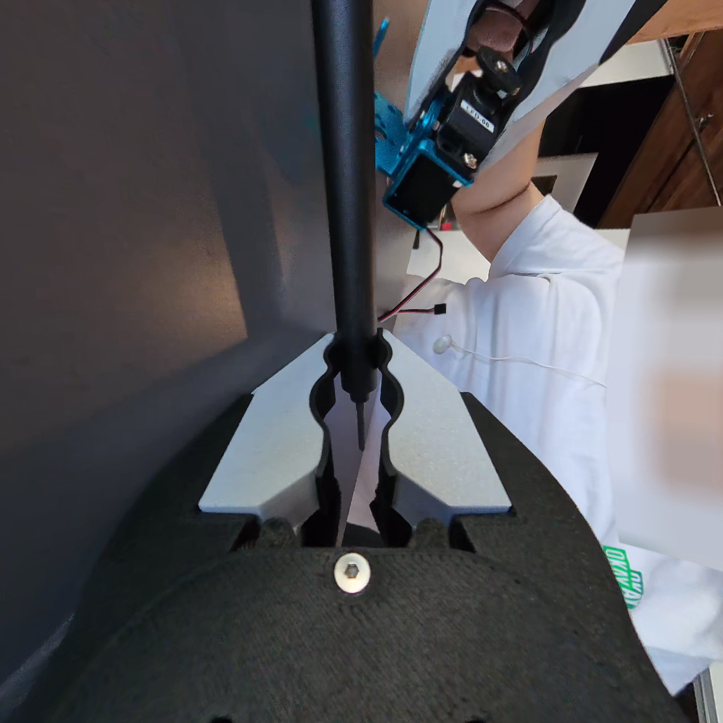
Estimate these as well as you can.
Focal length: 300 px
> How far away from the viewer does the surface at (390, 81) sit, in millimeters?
about 199 mm
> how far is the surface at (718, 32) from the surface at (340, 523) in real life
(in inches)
about 216 in
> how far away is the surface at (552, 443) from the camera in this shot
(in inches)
about 11 in
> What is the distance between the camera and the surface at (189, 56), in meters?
about 0.07 m
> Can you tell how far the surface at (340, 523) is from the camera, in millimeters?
about 208 mm
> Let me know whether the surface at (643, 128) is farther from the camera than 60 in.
yes
